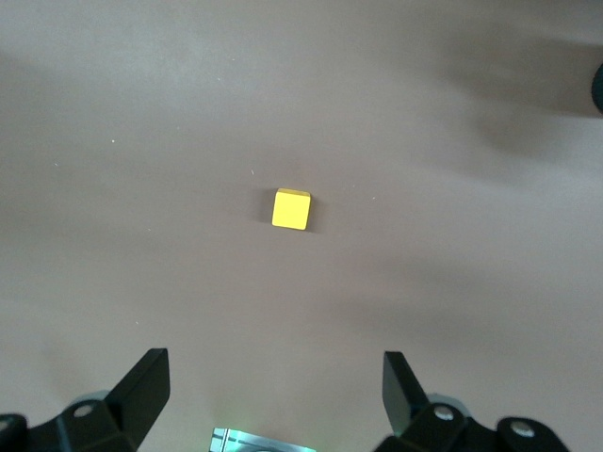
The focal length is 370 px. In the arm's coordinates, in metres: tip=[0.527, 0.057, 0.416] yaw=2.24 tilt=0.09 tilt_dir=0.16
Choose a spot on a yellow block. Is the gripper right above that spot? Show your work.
Yellow block: at (292, 202)
Going straight down, the gripper lands at: (305, 218)
Gap right in the image ≈ -0.018 m
Gap up in the image ≈ 0.023 m
Image right, in the arm's axes = (cos(yaw), sin(yaw)) = (cos(2.24), sin(2.24)) = (-0.620, 0.784)
Image up, in the arm's axes = (-sin(yaw), cos(yaw)) = (-0.784, -0.620)
Move = gap right · image right + gap up · image up = -0.018 · (-0.620, 0.784) + 0.023 · (-0.784, -0.620) = (-0.007, -0.028) m
Target = tip + move = (0.527, 0.057) + (-0.007, -0.028) = (0.520, 0.029) m
Distance to move = √((-0.007)² + (-0.028)²) = 0.029 m
Lined up (within 0.02 m)? 0.029 ≥ 0.02, so no
